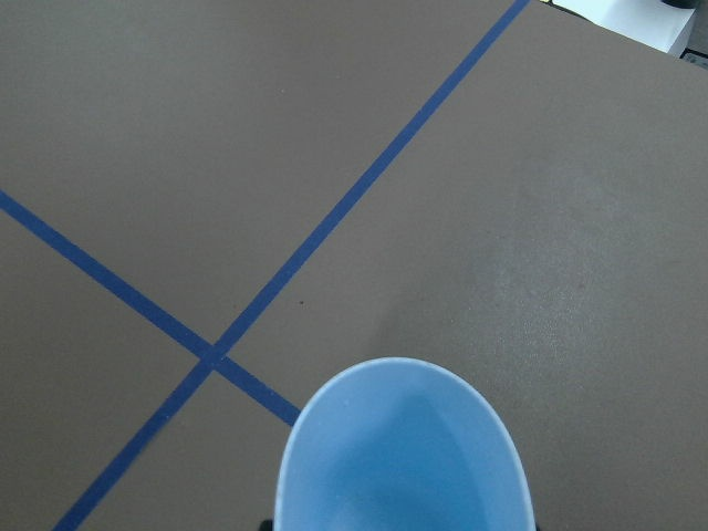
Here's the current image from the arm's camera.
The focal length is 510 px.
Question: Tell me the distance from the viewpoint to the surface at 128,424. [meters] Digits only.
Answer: 0.278

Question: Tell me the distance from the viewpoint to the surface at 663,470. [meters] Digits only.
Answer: 0.266

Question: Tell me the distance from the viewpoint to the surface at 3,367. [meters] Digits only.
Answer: 0.292

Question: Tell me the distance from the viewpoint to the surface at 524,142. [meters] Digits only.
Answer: 0.368

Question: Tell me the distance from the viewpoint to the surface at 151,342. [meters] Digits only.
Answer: 0.299

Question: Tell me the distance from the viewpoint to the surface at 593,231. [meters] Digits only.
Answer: 0.334

